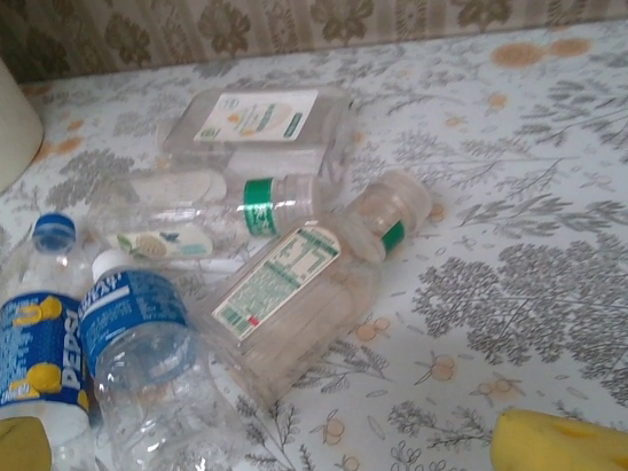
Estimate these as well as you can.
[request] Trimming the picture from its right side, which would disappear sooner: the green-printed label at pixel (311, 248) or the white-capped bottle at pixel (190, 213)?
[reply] the green-printed label
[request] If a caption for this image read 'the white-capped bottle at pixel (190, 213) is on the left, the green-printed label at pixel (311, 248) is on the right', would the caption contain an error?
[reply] no
